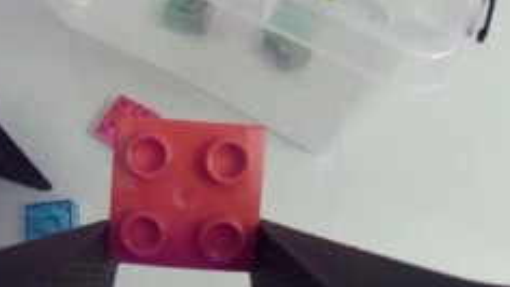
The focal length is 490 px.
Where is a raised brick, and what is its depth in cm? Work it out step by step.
Position in the image: (191, 197)
Endpoints: (113, 189), (260, 199)
Apparent size = √((260 − 113)² + (199 − 189)²) = 147 px
True size ≈ 3.0 cm
Depth = focal length × true size ÷ apparent size = 490 × 3.0 ÷ 147 = 10.0 cm
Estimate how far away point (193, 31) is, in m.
0.37
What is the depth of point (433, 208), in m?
0.29
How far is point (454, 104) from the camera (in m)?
0.32
